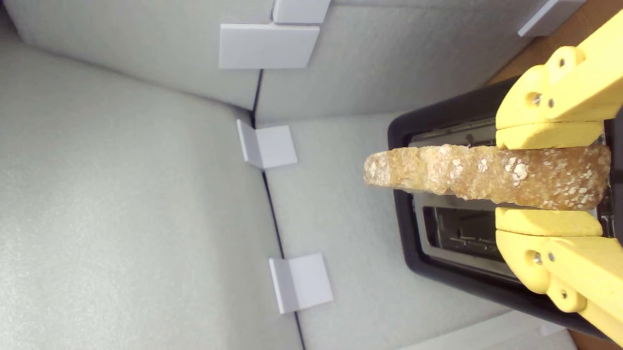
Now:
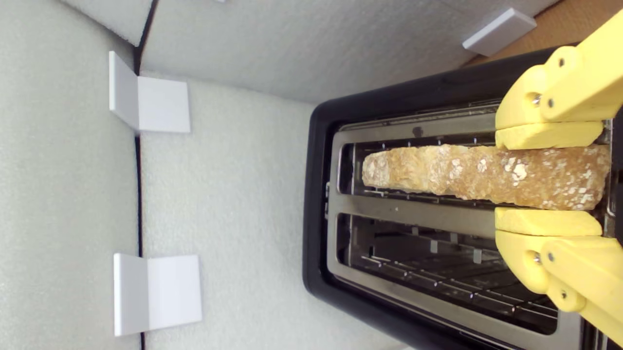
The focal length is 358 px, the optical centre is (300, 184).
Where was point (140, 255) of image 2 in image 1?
[283, 258]
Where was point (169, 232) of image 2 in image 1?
[298, 238]
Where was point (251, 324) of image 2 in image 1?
[372, 301]
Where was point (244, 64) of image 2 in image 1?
[328, 100]
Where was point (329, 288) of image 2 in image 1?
[428, 267]
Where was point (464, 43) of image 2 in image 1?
[519, 32]
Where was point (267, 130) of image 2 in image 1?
[356, 144]
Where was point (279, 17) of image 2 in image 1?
[347, 65]
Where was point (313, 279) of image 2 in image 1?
[414, 260]
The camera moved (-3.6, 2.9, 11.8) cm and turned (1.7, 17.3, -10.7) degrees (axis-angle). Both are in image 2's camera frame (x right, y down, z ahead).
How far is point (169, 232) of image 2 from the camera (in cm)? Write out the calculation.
Same point in image 1: (298, 238)
Lens distortion: small
With the camera's turn undone = (298, 238) rotated by (-1.7, -17.3, 10.7) degrees = (175, 240)
Disparity in y = 240 - 232 = 8 px, too small to triangulate
Depth by eye ≈ 43.9 cm
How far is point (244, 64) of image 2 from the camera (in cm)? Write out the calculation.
Same point in image 1: (328, 100)
Lens distortion: small
With the camera's turn undone = (328, 100) rotated by (-1.7, -17.3, 10.7) degrees = (234, 106)
Disparity in y = 106 - 64 = 42 px
Pixels from centre = 106 - 184 = -78 px
Depth = (focal length · move down - pixels from centre · move ahead) / disparity = (358 · 2.9 - (-78) · 11.8) / 42 = (1038.2 - (-920.4)) / 42 = 1958.6 / 42 = 46.6 cm
